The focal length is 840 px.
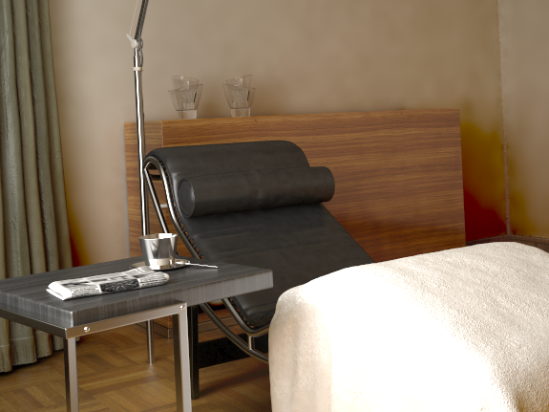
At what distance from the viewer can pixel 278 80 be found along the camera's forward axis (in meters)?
4.28

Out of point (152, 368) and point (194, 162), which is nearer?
point (194, 162)

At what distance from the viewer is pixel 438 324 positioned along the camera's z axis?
1798mm

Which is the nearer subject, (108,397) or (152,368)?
(108,397)

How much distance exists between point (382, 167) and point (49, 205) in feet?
5.18

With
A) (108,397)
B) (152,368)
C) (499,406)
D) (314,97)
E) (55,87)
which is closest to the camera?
(499,406)

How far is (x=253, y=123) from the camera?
372 cm

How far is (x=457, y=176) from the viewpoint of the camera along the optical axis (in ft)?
14.3

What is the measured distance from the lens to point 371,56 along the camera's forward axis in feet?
15.0

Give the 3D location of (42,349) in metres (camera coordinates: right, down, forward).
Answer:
(-0.87, 0.53, 3.36)

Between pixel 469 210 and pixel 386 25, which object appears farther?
pixel 469 210

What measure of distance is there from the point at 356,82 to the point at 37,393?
7.74ft

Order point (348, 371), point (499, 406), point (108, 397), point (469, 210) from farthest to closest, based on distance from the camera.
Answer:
point (469, 210) → point (108, 397) → point (348, 371) → point (499, 406)

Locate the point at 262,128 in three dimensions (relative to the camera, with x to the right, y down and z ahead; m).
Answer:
(-0.05, -0.34, 3.74)

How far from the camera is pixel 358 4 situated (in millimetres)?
4510

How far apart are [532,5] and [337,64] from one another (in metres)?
1.33

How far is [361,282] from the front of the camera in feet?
6.51

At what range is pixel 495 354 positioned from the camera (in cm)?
172

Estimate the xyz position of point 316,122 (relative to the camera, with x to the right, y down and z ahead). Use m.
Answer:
(0.19, -0.38, 3.89)

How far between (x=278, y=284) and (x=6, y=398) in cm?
102

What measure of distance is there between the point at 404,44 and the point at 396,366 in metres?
3.13

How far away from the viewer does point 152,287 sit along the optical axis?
1937mm

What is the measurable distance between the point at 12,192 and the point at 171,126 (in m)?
0.67
